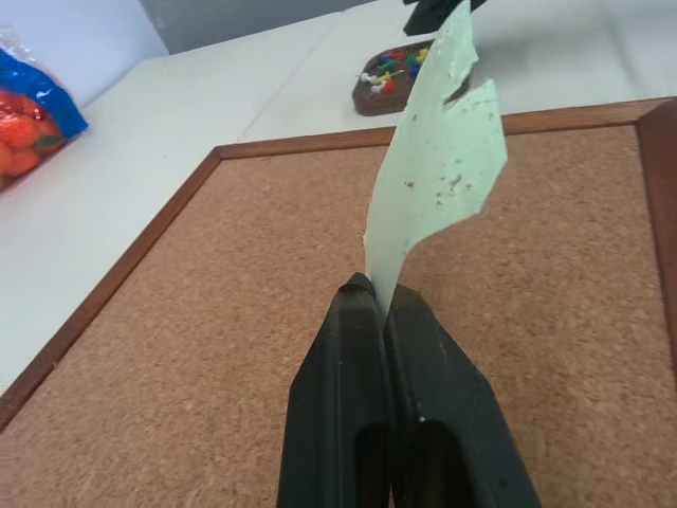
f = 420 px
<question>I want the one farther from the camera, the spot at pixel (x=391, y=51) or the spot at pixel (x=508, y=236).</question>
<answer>The spot at pixel (x=391, y=51)</answer>
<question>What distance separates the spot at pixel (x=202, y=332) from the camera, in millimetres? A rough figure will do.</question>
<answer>191 mm</answer>
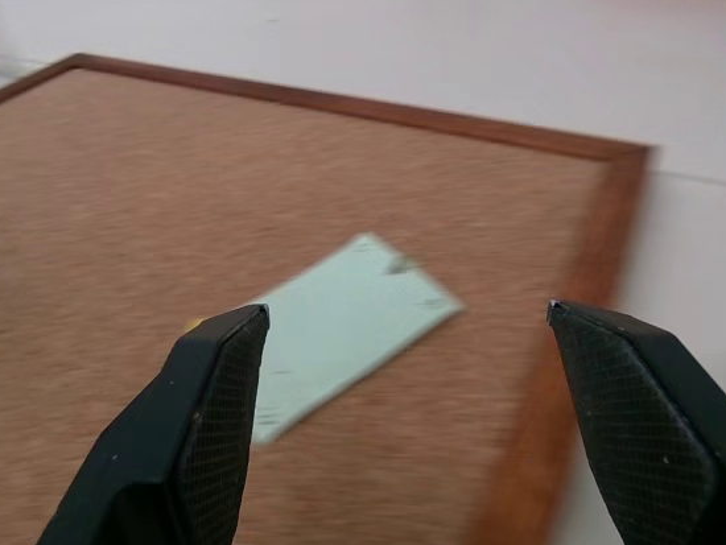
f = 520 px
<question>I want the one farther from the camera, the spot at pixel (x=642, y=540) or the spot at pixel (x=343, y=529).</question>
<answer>The spot at pixel (x=343, y=529)</answer>
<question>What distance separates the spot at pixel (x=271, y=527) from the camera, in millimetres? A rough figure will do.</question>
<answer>122 mm</answer>
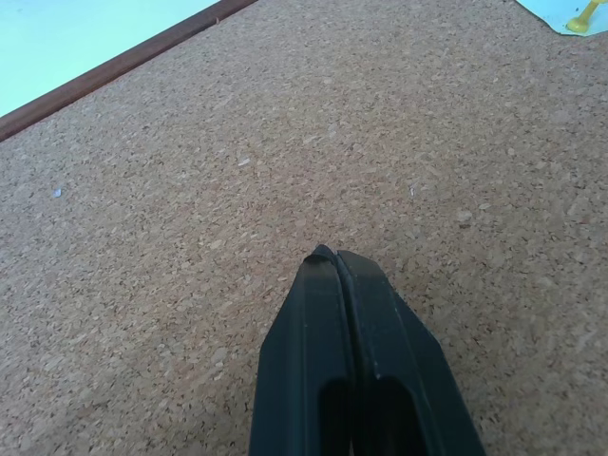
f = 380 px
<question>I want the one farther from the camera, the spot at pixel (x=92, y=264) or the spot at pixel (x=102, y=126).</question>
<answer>The spot at pixel (x=102, y=126)</answer>
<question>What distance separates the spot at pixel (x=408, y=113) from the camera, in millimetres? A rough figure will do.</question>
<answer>135 mm</answer>
